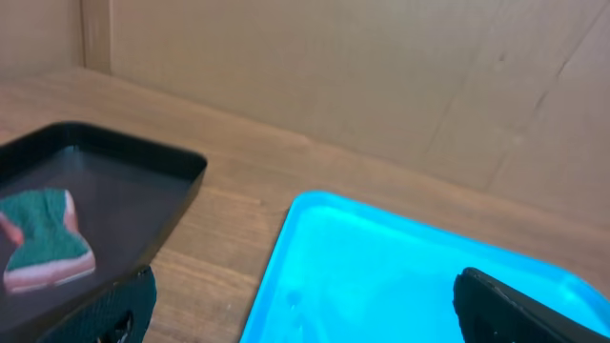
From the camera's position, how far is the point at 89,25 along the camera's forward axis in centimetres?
60.9

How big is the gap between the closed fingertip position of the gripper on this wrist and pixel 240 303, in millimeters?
202

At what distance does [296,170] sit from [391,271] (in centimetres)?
21.9

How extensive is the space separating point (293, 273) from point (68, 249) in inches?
7.59

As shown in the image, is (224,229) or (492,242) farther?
(492,242)

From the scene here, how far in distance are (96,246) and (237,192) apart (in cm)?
16.9

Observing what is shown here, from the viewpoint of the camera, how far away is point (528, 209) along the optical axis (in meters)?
0.603

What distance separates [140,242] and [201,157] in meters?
0.123

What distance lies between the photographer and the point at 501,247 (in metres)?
0.460

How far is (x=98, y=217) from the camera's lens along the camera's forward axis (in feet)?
0.999

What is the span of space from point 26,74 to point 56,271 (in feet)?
1.690

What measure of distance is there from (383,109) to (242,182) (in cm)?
31.3

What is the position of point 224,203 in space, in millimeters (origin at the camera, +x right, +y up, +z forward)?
(-100, -38, 383)

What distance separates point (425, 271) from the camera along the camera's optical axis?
0.369 meters

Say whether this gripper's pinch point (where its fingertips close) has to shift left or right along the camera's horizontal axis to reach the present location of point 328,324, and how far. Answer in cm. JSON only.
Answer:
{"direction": "right", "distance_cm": 2.1}

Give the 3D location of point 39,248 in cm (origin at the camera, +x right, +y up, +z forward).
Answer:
(-19.9, -5.7, 22.9)

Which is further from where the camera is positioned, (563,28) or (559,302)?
(563,28)

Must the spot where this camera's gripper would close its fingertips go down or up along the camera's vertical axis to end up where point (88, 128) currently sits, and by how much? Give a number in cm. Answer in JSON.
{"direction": "up", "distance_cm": 8.8}

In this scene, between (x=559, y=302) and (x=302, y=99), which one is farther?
(x=302, y=99)

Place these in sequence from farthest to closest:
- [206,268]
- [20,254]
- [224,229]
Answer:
[224,229] → [206,268] → [20,254]

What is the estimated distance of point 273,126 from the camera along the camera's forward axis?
62.5cm

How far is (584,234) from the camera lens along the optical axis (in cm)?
56.7

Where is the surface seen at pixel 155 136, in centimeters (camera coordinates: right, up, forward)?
(-23.0, 5.5, 47.4)

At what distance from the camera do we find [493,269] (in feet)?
1.335

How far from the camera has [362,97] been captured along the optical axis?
0.584m

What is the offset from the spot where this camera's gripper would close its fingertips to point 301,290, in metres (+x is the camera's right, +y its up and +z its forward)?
(-0.003, -0.080, 0.205)

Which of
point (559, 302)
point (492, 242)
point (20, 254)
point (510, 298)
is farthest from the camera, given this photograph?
point (492, 242)
